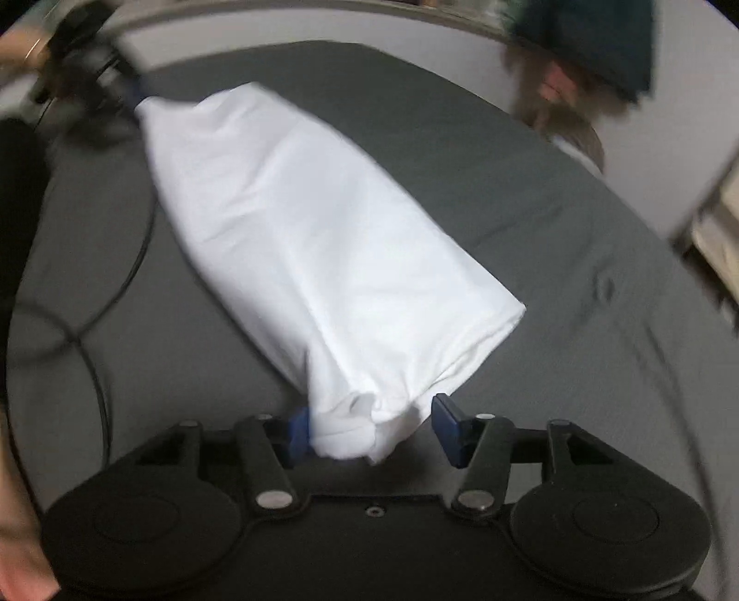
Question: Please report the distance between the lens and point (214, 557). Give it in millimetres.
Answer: Looks like 40 millimetres.

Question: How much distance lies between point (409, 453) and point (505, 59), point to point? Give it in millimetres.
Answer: The distance is about 1643 millimetres.

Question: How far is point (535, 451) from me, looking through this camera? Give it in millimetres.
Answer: That's 85 millimetres.

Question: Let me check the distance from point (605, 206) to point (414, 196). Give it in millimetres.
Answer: That's roughly 331 millimetres.

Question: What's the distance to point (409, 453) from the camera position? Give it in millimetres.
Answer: Around 179 millimetres.

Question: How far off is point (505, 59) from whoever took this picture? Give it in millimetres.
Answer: Roughly 1100 millimetres.

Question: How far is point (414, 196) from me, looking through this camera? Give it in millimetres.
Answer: Depth: 329 millimetres.

